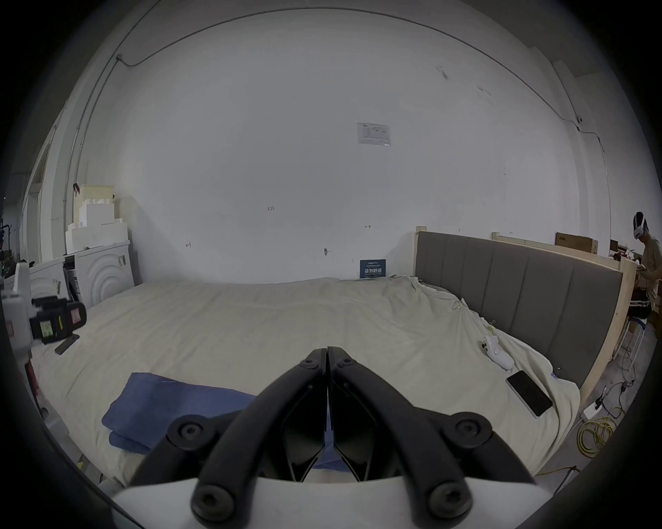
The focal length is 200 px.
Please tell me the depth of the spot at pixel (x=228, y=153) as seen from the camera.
The spot at pixel (x=228, y=153) sits about 1.052 metres away.
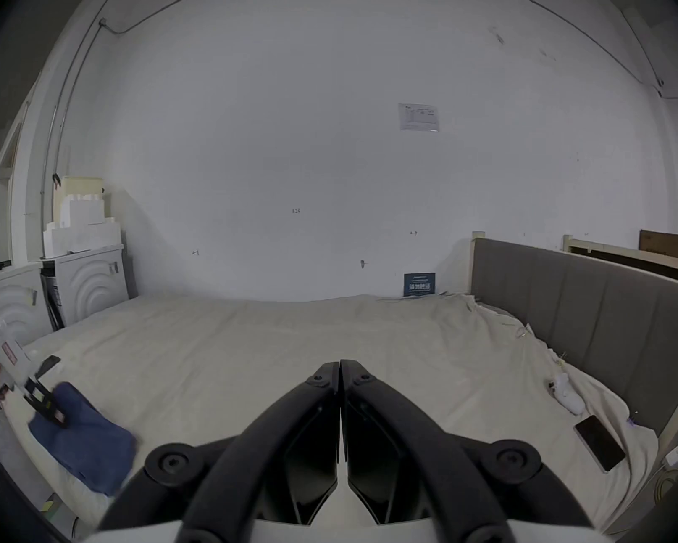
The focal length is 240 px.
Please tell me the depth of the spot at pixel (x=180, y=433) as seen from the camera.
The spot at pixel (x=180, y=433) sits about 0.350 metres away.
